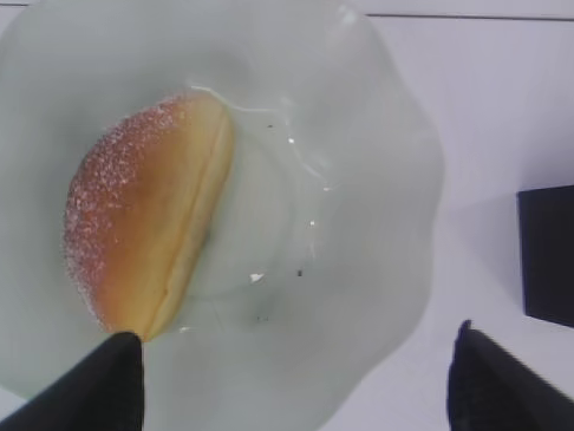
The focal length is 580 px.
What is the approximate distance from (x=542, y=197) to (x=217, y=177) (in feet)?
0.559

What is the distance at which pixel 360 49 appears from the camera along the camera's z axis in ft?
0.905

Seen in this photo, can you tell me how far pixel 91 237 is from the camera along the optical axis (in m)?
0.244

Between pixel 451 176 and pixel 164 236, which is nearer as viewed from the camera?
pixel 164 236

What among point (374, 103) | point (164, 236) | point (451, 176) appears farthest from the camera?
point (451, 176)

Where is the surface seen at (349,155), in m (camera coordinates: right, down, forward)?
(0.032, -0.031, 0.298)

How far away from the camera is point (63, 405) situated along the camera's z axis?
88 mm

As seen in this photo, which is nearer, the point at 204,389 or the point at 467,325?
the point at 204,389

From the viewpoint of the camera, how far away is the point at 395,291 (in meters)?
0.277

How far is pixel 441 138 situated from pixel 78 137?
19.7 centimetres

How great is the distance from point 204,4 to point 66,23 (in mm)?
62

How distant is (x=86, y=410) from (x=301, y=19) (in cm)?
22.6

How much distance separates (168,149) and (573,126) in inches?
9.59

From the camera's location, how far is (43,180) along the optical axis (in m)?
0.272

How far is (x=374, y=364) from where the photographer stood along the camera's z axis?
0.267 metres

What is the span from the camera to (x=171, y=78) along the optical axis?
294mm

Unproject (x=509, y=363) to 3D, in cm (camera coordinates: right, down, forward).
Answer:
(3.9, 2.6, 10.2)

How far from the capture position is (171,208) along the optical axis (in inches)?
10.00

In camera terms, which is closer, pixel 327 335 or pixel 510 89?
pixel 327 335

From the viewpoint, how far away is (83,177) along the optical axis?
247 millimetres

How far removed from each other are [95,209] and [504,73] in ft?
0.802

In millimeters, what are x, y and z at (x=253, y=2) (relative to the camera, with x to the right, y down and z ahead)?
(-16, -99, 272)

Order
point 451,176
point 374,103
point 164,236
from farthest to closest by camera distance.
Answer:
point 451,176 → point 374,103 → point 164,236
